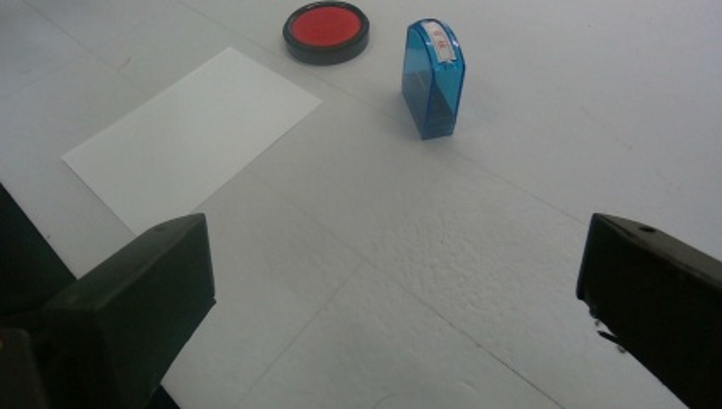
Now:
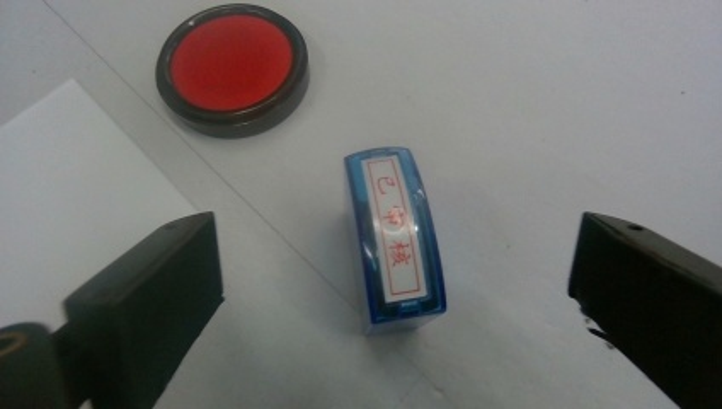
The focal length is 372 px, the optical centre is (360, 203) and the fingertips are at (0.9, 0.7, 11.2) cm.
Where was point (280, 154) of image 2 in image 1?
[357, 70]
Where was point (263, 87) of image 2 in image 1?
[346, 36]
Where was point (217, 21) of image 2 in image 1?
[316, 9]
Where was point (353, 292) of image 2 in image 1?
[412, 122]
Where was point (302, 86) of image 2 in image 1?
[366, 36]
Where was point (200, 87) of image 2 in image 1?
[307, 35]
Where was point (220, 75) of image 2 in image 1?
[320, 32]
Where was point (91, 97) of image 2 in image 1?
[242, 53]
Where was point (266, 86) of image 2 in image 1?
[348, 35]
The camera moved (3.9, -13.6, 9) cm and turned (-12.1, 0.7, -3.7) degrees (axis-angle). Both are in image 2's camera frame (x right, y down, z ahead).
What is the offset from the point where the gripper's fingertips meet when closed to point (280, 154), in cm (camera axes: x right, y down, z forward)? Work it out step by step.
In image 1: (357, 70)
Lens distortion: small
Corrected for the turn = (357, 70) rotated by (12.1, -0.7, 3.7) degrees = (364, -27)
Disparity in y = -27 − 154 = -181 px
Pixels from centre = -27 − 203 = -230 px
Depth = (focal length × move down − pixels from centre × move ahead) ÷ disparity = (372 × (-13.6) − (-230) × 9) ÷ (-181) = (-5059.2 − (-2070)) ÷ (-181) = -2989.2 ÷ (-181) = 16.5 cm
Right of the camera = (x − centre x) × depth ÷ focal length = (280 − 360) × 16.5 ÷ 372 = -3.5 cm
Down from the camera = (y − centre y) × depth ÷ focal length = (154 − 203) × 16.5 ÷ 372 = -2.2 cm
Offset = (right, down, depth) − fingertips = (-3.5, -2.2, 16.5) − (0.9, 0.7, 11.2) = (-4.4, -2.9, 5.3) cm
If I closed now, would that point be between the fingertips? no
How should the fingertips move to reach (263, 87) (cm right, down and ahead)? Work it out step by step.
In image 1: (346, 36)
Lens distortion: small
Corrected for the turn = (346, 36) rotated by (12.1, -0.7, 3.7) degrees = (354, -71)
Disparity in y = -71 − 87 = -158 px
Pixels from centre = -71 − 203 = -274 px
Depth = (focal length × move down − pixels from centre × move ahead) ÷ disparity = (372 × (-13.6) − (-274) × 9) ÷ (-158) = (-5059.2 − (-2466)) ÷ (-158) = -2593.2 ÷ (-158) = 16.4 cm
Right of the camera = (x − centre x) × depth ÷ focal length = (263 − 360) × 16.4 ÷ 372 = -4.3 cm
Down from the camera = (y − centre y) × depth ÷ focal length = (87 − 203) × 16.4 ÷ 372 = -5.1 cm
Offset = (right, down, depth) − fingertips = (-4.3, -5.1, 16.4) − (0.9, 0.7, 11.2) = (-5.2, -5.8, 5.2) cm
If I closed now, would that point be between the fingertips? no
